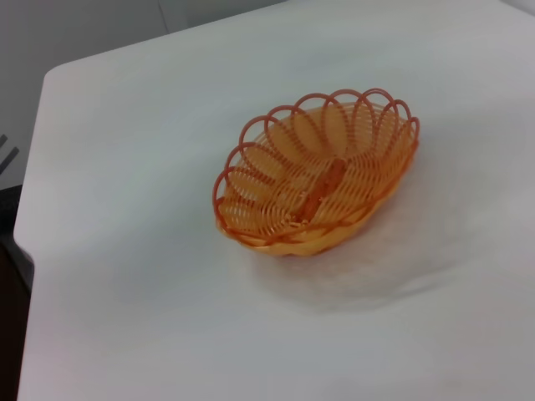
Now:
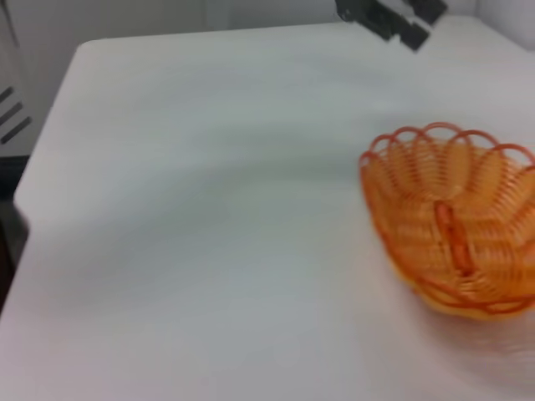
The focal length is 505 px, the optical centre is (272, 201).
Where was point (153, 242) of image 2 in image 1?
[147, 253]
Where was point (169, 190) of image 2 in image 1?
[154, 200]
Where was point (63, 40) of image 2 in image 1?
[30, 68]
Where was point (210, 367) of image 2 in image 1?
[217, 359]
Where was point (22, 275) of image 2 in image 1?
[33, 308]
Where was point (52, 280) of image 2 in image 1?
[60, 307]
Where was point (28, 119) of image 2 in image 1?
[15, 149]
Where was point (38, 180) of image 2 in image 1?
[30, 214]
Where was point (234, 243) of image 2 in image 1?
[223, 239]
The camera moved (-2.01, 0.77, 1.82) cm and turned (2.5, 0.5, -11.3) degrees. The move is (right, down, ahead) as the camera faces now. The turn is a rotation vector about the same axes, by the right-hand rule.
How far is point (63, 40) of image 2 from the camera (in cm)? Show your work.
In image 1: (30, 68)
Lens distortion: small
Without the rotation = (30, 68) rotated by (-2.5, -0.5, 11.3) degrees = (56, 46)
Shift in x = 56 − 63 = -7 px, too small to triangulate
Depth ≈ 100.0 cm
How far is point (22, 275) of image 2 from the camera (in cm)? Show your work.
In image 1: (33, 308)
Lens distortion: small
Without the rotation = (33, 308) rotated by (-2.5, -0.5, 11.3) degrees = (7, 281)
Shift in x = 7 − 22 = -15 px
Pixels from centre = 7 − 272 = -265 px
Depth = (focal length × move right − pixels from centre × move ahead) ÷ shift = (505 × (-2.01) − (-265) × 1.82) ÷ (-15) = (-1015.05 − (-482.3)) ÷ (-15) = -532.75 ÷ (-15) = 35.5 cm
